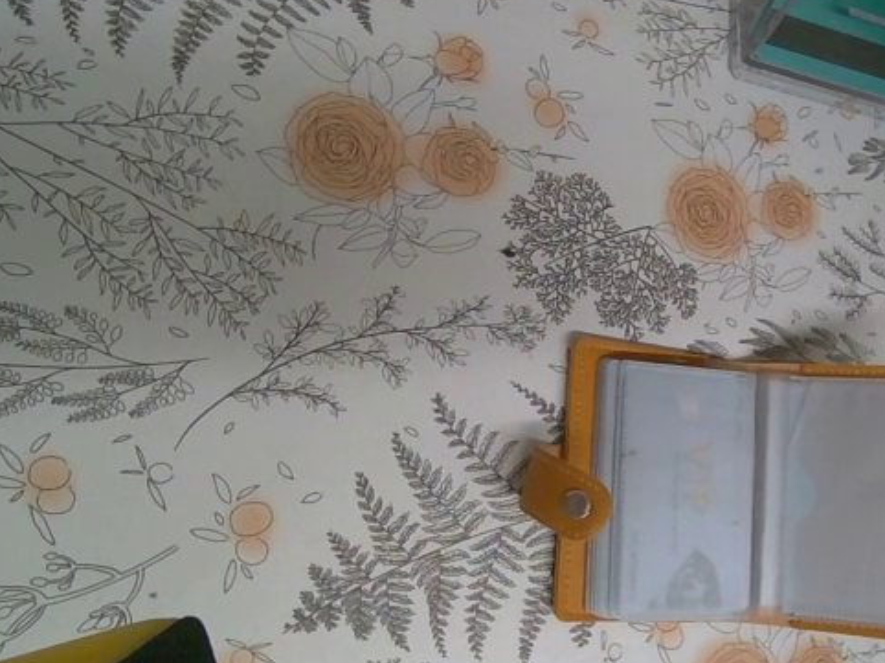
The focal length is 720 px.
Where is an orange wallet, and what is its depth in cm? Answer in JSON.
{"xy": [856, 518], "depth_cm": 27.1}
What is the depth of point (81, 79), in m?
0.22
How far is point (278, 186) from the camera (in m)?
0.24
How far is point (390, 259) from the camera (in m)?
0.25
